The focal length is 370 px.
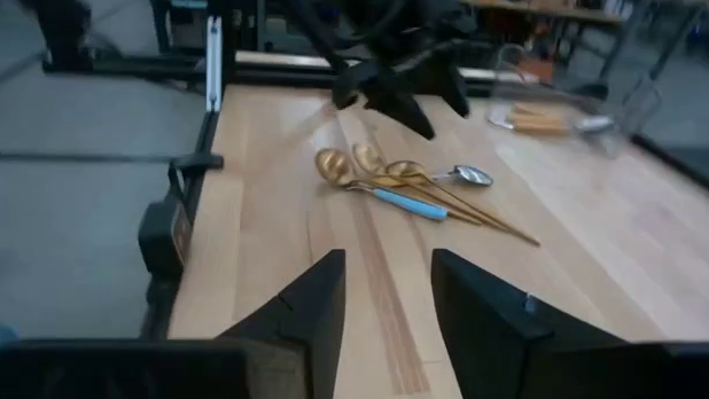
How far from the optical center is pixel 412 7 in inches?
13.57

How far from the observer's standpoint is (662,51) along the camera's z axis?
3.612 metres

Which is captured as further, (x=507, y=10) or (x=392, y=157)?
(x=507, y=10)

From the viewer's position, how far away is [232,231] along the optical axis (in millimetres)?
363

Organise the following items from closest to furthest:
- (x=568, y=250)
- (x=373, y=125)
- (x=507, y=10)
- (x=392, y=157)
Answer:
(x=568, y=250), (x=392, y=157), (x=373, y=125), (x=507, y=10)

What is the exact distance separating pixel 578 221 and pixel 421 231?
20.8cm

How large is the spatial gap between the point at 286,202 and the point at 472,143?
1.076 feet

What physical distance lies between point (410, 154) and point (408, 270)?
22.9 cm

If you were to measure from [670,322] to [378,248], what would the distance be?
27.8 centimetres

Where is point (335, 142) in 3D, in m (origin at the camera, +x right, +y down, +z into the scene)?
(-0.027, -0.081, 0.534)

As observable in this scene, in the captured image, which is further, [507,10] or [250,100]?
[507,10]

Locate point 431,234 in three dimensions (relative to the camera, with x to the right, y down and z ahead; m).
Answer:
(0.083, 0.037, 0.398)

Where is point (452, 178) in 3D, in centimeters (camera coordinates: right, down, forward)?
(12.9, -2.8, 48.9)

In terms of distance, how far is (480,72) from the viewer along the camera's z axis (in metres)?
0.856

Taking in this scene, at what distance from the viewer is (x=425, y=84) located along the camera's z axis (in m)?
0.420

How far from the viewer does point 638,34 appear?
3.578m

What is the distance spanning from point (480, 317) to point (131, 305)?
332 millimetres

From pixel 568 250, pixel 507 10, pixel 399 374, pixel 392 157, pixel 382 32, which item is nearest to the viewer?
pixel 399 374

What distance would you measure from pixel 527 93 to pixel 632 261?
47.0 cm

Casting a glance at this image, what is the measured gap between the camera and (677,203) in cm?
51.7

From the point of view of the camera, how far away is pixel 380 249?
370 mm

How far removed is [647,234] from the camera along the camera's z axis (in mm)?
447

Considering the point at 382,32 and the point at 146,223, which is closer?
the point at 146,223
